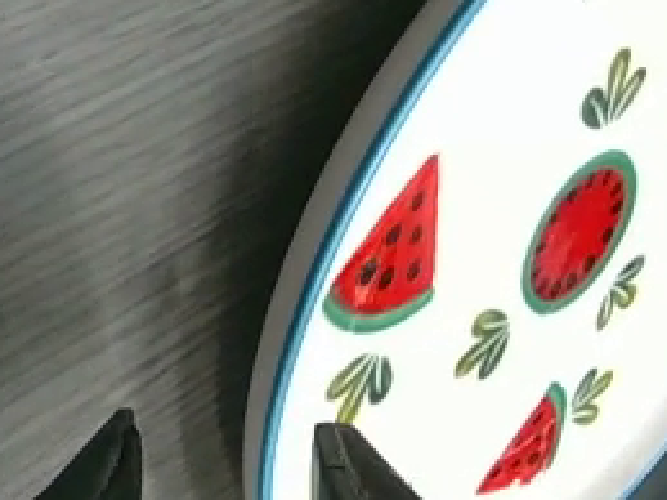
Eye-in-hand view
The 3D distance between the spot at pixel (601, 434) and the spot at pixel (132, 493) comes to 20.6 cm.
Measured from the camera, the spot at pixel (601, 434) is 30.4 cm away.
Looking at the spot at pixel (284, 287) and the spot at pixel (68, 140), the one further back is the spot at pixel (284, 287).
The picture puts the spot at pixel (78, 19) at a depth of 13.1 cm.
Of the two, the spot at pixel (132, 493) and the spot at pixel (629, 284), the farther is the spot at pixel (629, 284).
